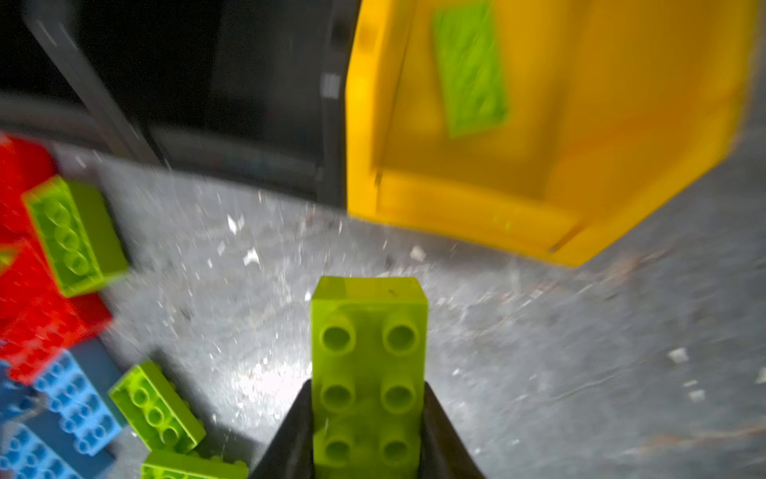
The lime green brick at (145, 396) is approximately 0.036 meters in width.
The object referred to as the blue brick at (76, 381) is roughly 0.063 meters long.
Comparing how far the yellow container and the lime green brick at (145, 396) are from the camera, the farther is the lime green brick.
The true length of the lime green brick at (145, 396), not its pixel size, is 0.066 meters.
From the viewpoint of this photo, the blue brick at (76, 381) is 0.177 meters away.
